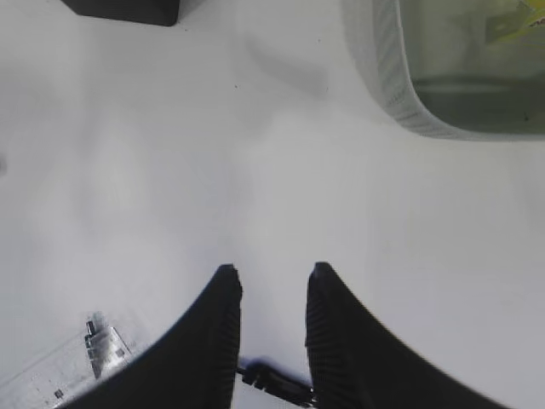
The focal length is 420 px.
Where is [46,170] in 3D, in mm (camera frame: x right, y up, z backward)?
(-161, 12, -298)

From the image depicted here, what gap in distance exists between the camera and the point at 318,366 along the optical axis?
0.101m

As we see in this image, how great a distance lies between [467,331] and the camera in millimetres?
291

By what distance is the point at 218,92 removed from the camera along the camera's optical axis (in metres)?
0.296

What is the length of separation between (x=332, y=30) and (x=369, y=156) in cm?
9.2

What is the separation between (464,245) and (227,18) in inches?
9.03

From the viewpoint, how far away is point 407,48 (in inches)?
11.63

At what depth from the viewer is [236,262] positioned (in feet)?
0.966

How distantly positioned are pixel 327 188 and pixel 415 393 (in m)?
0.234

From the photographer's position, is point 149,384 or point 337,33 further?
point 337,33

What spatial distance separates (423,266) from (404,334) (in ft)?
0.161

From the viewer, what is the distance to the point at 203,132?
11.65 inches

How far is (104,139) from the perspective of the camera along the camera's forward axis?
0.976 feet

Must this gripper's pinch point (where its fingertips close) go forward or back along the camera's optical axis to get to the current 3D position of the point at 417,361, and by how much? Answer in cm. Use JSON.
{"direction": "back", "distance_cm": 4.9}

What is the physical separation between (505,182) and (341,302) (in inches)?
9.71

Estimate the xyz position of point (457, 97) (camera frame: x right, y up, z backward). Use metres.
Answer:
(0.129, 0.064, -0.296)

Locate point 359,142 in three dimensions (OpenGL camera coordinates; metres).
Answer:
(0.060, 0.032, -0.293)

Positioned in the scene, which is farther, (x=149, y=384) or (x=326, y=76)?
(x=326, y=76)

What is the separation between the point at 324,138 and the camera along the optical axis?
29.4 cm

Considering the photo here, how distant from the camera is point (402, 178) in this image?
292 millimetres

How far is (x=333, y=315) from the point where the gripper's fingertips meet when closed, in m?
0.036

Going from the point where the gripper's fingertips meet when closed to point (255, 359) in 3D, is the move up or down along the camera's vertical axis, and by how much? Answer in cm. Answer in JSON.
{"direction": "down", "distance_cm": 9.4}

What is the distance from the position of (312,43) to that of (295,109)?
48mm

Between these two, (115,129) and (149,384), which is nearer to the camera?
(149,384)

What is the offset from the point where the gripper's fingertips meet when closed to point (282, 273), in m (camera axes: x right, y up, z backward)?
(0.007, -0.034, -0.173)
